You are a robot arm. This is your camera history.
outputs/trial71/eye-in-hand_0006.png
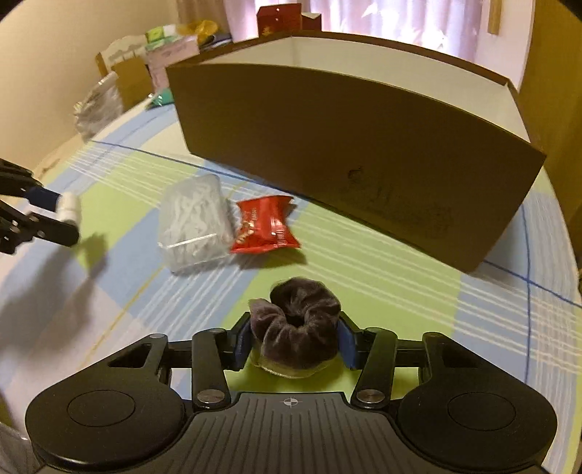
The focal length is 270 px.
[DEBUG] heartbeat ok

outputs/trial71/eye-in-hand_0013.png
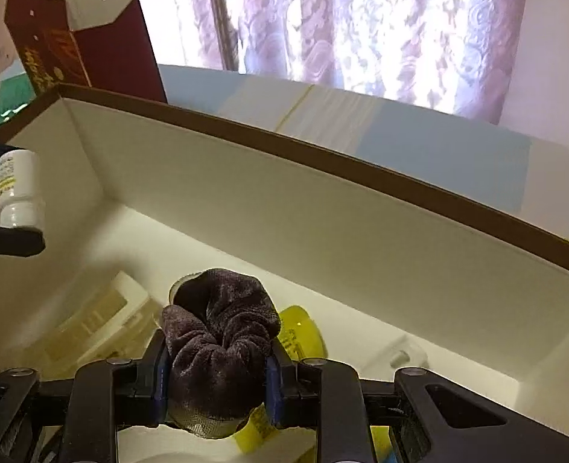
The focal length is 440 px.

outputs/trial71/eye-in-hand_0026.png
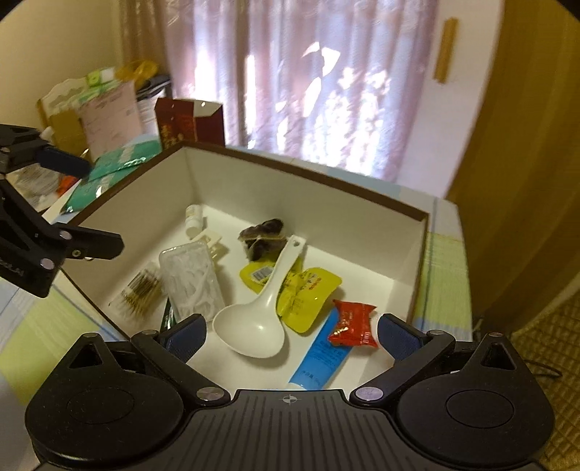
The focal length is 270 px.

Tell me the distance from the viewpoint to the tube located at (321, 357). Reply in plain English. Approximately 0.243 metres.
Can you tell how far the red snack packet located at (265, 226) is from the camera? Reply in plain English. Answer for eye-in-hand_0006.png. Maybe 0.198 metres.
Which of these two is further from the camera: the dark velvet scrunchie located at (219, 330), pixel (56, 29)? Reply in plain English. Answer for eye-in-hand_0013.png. Pixel (56, 29), it's more distant.
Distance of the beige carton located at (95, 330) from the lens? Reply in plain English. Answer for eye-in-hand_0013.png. About 0.240 metres.
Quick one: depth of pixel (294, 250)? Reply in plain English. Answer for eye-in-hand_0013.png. It's about 0.264 metres away.
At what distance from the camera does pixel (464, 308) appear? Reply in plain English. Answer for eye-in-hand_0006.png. Looks like 0.164 metres.
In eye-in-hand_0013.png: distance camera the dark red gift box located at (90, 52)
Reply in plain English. 0.269 metres.
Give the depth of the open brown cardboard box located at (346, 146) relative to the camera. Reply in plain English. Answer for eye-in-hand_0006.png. Somewhere near 0.178 metres.
